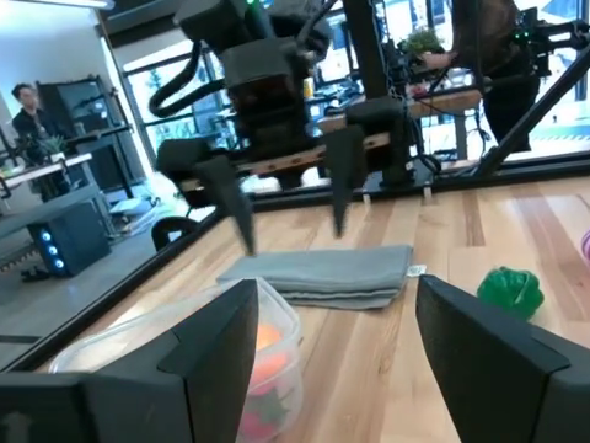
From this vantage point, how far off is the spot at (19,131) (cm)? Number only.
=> 369
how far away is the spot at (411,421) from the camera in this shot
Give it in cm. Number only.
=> 28
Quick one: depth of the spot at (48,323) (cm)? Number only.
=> 246
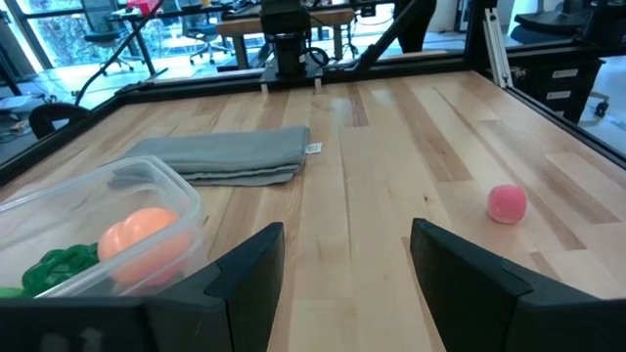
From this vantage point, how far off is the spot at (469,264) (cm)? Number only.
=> 7
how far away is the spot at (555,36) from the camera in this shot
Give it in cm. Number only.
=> 164
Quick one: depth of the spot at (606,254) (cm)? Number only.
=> 23
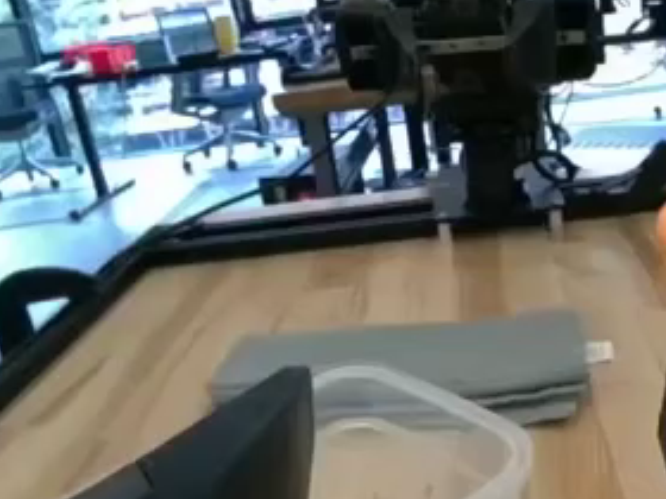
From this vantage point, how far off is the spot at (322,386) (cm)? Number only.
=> 48
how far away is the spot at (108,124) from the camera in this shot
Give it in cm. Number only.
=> 444
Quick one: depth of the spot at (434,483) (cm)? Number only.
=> 40
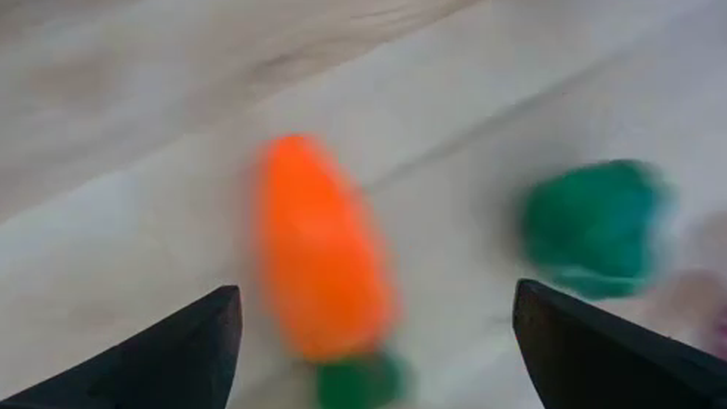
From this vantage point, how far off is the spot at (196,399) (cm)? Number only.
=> 8
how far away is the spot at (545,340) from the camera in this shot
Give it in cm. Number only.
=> 9
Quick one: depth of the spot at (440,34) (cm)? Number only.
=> 18
